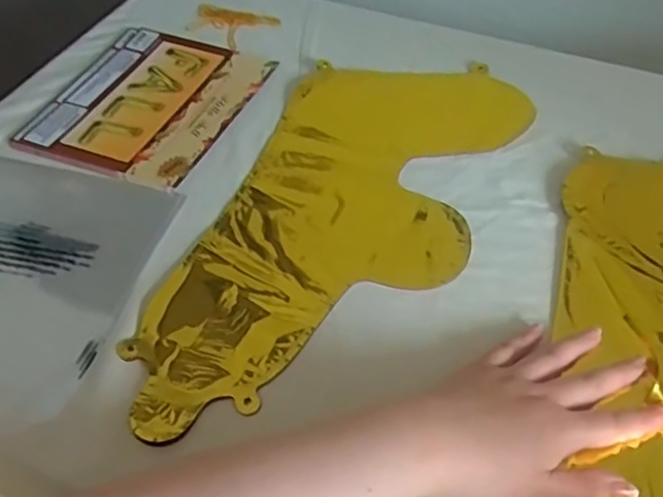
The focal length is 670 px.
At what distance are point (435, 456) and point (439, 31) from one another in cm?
51.2

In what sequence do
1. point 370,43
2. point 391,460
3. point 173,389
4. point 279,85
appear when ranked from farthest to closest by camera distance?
point 370,43 > point 279,85 > point 173,389 > point 391,460

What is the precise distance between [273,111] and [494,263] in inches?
10.04

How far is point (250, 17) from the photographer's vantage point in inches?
29.06

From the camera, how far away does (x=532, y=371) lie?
0.418m

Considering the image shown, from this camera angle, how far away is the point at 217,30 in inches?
28.51

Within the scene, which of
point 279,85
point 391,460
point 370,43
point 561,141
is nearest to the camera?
point 391,460

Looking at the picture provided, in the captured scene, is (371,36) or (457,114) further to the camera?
(371,36)

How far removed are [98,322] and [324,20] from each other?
0.423 m

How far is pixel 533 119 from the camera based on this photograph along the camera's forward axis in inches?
23.63

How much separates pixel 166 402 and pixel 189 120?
0.285 meters

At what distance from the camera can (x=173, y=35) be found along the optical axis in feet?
2.356

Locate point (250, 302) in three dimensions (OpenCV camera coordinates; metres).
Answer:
(-0.059, 0.039, 0.481)

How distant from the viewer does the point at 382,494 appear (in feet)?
1.134

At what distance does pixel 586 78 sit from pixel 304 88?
272 mm

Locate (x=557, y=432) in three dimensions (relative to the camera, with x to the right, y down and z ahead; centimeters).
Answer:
(12.9, 10.5, 37.6)

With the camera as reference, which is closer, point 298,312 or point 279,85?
point 298,312

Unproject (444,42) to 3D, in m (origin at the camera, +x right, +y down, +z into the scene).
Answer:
(0.123, -0.223, 0.717)

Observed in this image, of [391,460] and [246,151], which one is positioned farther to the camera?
[246,151]

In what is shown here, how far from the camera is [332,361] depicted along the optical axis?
0.448 metres

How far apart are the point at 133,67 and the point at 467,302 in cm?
41.7

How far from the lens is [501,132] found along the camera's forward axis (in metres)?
0.594

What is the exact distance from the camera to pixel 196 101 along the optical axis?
2.072 feet
